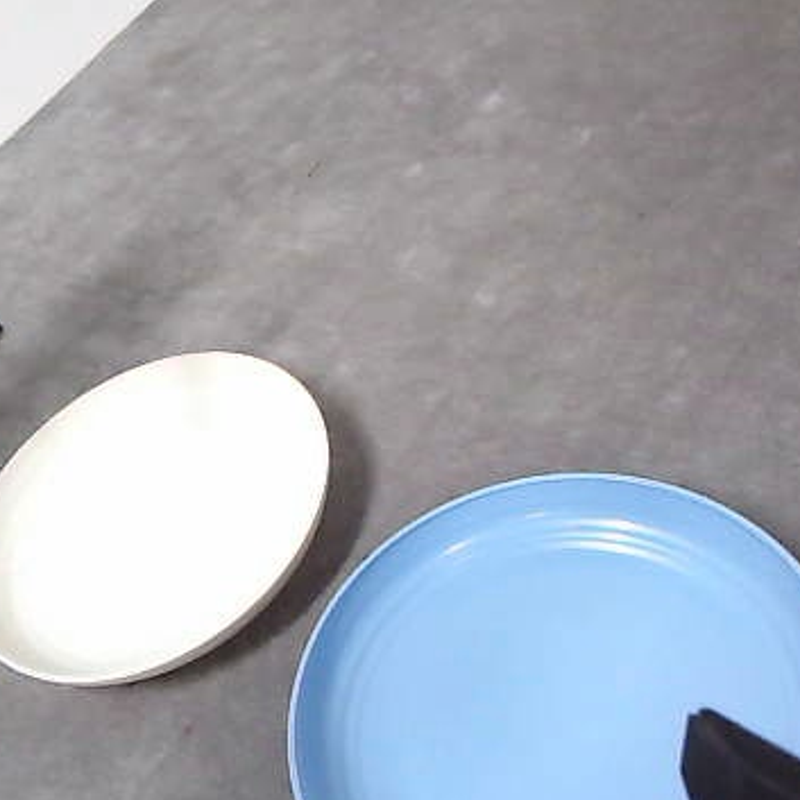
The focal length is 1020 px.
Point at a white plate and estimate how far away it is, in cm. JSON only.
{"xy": [157, 513], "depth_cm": 52.4}
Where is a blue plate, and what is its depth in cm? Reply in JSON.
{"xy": [504, 674], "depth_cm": 39.4}
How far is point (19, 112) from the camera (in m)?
1.451
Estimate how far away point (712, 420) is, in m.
0.440
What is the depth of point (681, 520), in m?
0.395
